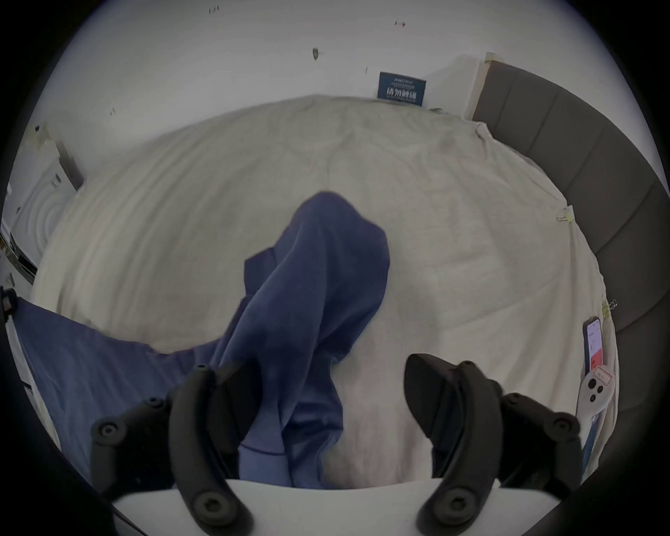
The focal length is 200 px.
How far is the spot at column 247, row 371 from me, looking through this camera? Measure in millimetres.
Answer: Somewhere near 69 millimetres.
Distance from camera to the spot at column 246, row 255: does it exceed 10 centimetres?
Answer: Yes
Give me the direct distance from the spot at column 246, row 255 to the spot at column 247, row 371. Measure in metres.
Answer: Around 0.122 metres.
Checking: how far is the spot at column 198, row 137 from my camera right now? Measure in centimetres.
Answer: I'd say 35.1 centimetres.
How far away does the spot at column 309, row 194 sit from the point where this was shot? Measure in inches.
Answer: It's roughly 8.3 inches from the lens.
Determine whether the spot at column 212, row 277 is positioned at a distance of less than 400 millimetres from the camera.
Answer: Yes
